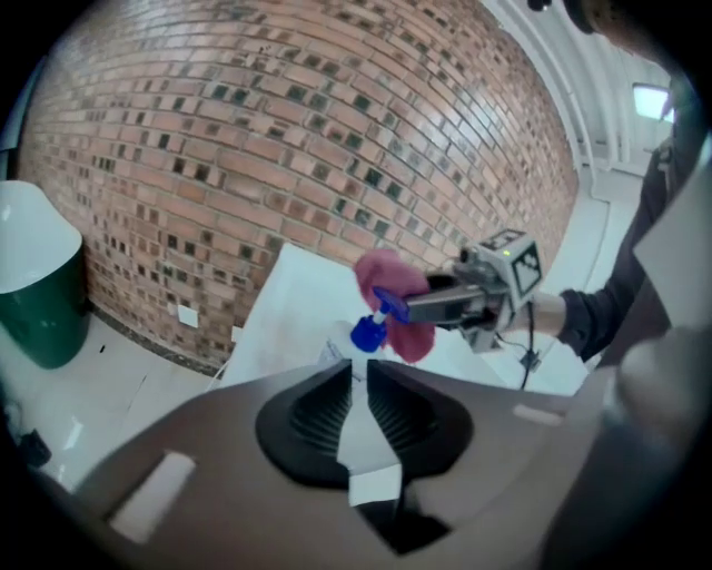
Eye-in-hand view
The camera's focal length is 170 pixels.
(1) Estimate depth: the blue-pumped white plastic soap dispenser at pixel x=362, y=337. Give it in cm.
Solution: about 13.9 cm
(2) please estimate depth for the surface at x=388, y=303
Give it in cm.
Solution: about 13.6 cm
(3) Let me know the depth of the surface at x=480, y=204. Give it in cm.
Solution: about 57.4 cm
(4) depth from camera for the surface at x=289, y=245
Give it in cm.
Solution: about 48.6 cm
(5) Let me know the depth of the surface at x=282, y=301. Give it in cm.
Solution: about 31.8 cm
(6) Camera-to-surface at x=498, y=318 range? Give it in cm.
Solution: about 15.2 cm
